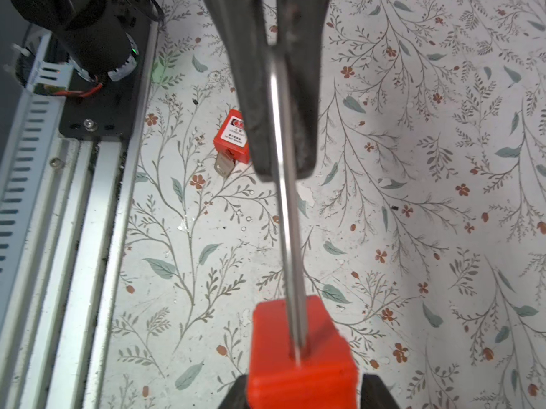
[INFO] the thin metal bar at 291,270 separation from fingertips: 2.0 inches
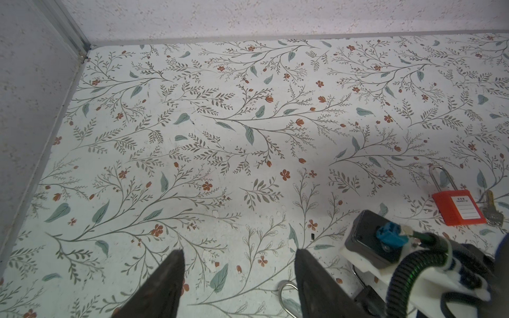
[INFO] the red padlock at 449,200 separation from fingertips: 13.7 inches
